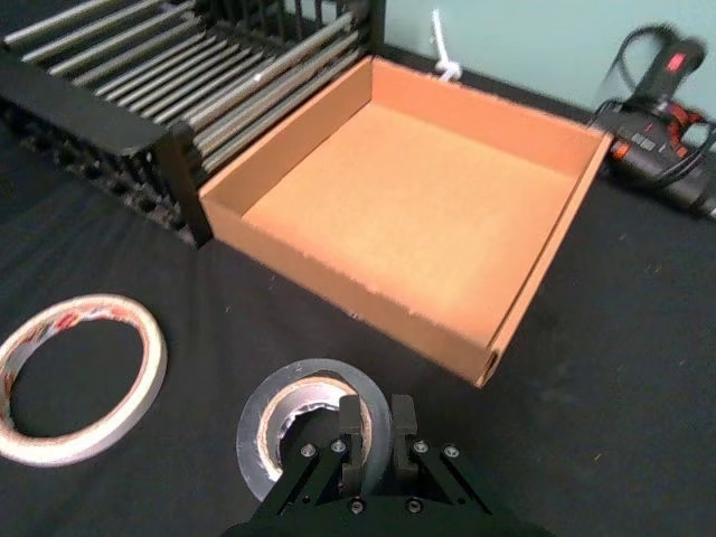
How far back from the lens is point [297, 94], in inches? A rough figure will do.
12 inches.
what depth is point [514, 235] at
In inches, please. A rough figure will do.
12 inches.
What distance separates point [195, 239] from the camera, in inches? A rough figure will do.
11 inches.
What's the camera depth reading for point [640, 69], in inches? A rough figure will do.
14 inches.
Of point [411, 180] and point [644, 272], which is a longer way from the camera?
Point [411, 180].
